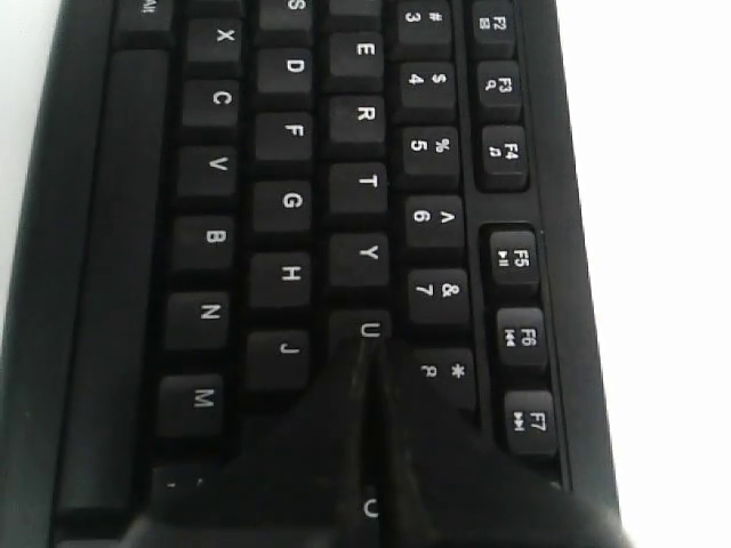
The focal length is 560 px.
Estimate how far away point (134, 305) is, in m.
0.133
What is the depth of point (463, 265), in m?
0.138
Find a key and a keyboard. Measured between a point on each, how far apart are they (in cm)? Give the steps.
Key: pixel (191, 399), depth ~ 12.6 cm
Keyboard: pixel (270, 182), depth ~ 14.1 cm
Gap across the image ~ 5.2 cm
Depth gap = 14.1 - 12.6 = 1.5 cm
Straight-line distance = sqrt(gap across the image**2 + depth gap**2) = sqrt(5.2**2 + 1.5**2) = 5.4 cm
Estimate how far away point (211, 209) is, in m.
0.141
